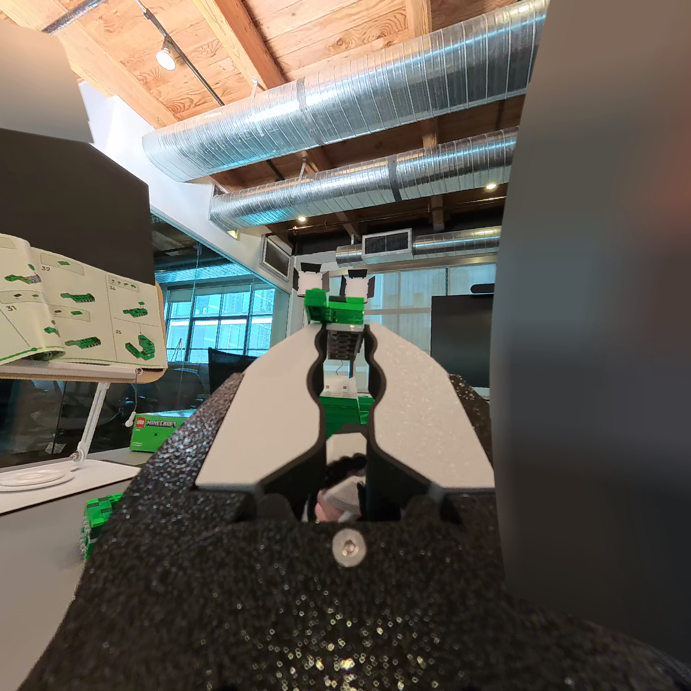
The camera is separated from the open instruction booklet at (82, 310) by 1.5 feet.
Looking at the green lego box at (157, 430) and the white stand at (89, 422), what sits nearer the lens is the white stand.
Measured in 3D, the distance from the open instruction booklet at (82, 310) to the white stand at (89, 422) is 0.6 feet.
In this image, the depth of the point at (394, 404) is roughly 0.3 feet.
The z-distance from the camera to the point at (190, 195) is 10.2 feet.
